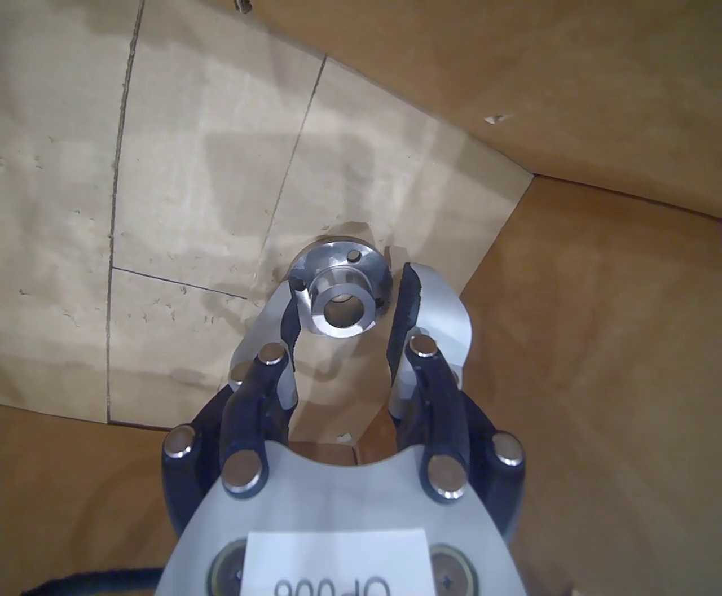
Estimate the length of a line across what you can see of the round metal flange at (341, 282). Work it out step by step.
True span: about 4.7 cm
Endpoints: (329, 237), (356, 335)
Apparent span = sqrt((356 - 329)^2 + (335 - 237)^2) = 102 px
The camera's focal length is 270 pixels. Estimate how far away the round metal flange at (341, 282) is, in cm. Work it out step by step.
Depth = focal length * true span / apparent span = 270 * 4.7 / 102 = 12.4 cm
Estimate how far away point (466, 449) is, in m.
0.06
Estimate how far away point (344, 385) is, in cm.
18.2
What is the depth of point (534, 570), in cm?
9.0
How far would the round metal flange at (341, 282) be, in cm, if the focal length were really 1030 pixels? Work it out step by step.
Depth = focal length * true span / apparent span = 1030 * 4.7 / 102 = 47.5 cm
